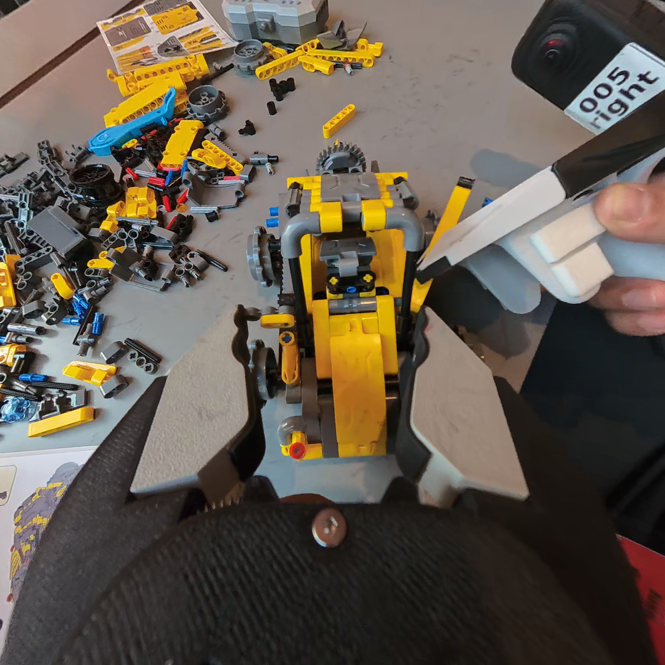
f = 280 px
Question: What is the distance between the camera and the surface at (202, 208)? Answer in a sentence.
Answer: The surface at (202, 208) sits 231 mm from the camera.

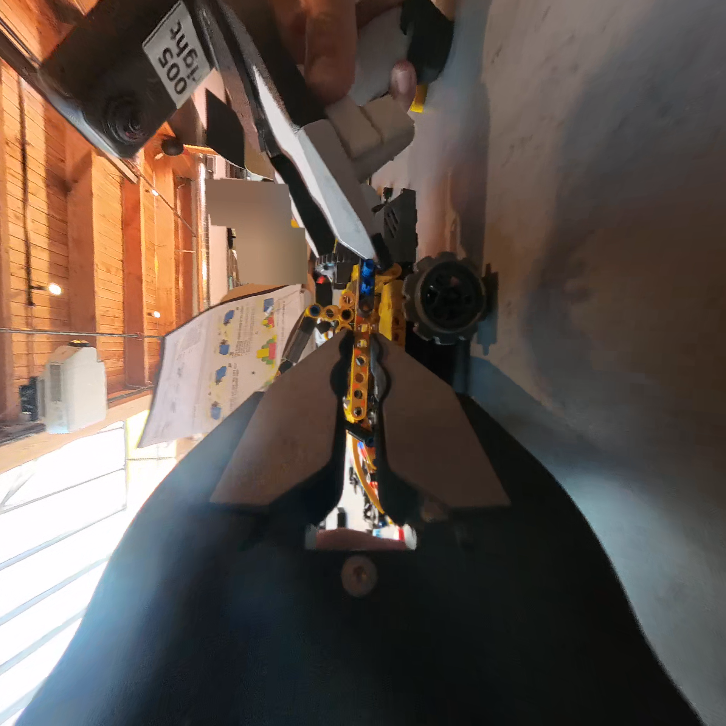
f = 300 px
Question: What is the distance between the camera and the surface at (607, 2)? Answer in a sentence.
Answer: The surface at (607, 2) sits 86 mm from the camera.

